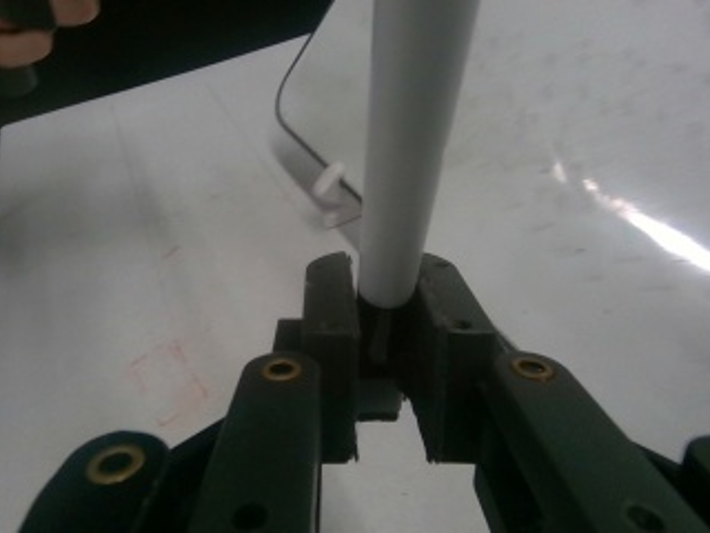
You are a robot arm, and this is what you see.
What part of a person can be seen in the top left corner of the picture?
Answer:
A person's fingers are visible in the top left corner.
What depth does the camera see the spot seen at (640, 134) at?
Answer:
The depth is 17.1cm.
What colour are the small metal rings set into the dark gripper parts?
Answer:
Brass or gold
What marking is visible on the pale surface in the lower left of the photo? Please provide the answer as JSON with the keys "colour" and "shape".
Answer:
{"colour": "red", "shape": "faint, broken outline of a rough rectangle"}
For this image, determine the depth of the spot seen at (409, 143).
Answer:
I'd estimate 6.2cm.
